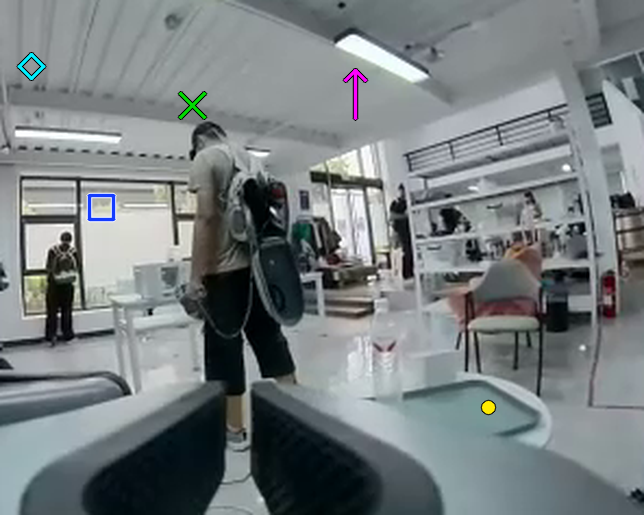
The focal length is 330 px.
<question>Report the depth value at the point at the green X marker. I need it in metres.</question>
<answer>approximately 3.40 meters</answer>
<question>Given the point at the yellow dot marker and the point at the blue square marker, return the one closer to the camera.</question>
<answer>the point at the yellow dot marker</answer>
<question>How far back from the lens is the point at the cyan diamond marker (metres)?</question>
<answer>approximately 1.84 meters</answer>
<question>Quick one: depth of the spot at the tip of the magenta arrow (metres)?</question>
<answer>approximately 3.26 meters</answer>
